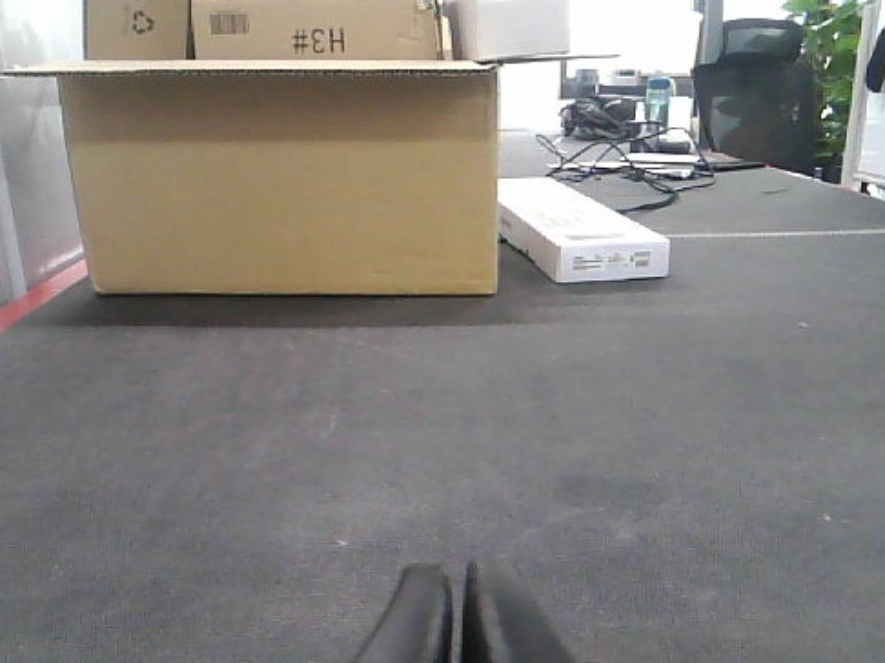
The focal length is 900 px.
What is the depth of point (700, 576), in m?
0.463
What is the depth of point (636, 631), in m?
0.419
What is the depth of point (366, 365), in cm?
78.1
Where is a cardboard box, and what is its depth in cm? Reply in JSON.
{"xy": [233, 177], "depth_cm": 94.5}
